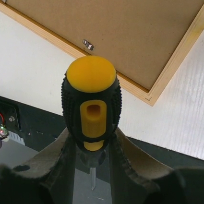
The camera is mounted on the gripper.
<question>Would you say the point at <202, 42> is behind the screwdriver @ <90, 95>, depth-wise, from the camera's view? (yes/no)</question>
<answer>Yes.</answer>
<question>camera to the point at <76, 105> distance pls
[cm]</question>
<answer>~9.6 centimeters.</answer>
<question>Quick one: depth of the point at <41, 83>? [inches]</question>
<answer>~16.3 inches.</answer>
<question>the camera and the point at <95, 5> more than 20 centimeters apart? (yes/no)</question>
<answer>Yes.</answer>
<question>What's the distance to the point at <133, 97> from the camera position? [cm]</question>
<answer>~33.0 centimeters.</answer>
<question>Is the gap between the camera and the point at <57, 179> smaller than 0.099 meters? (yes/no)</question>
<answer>Yes.</answer>
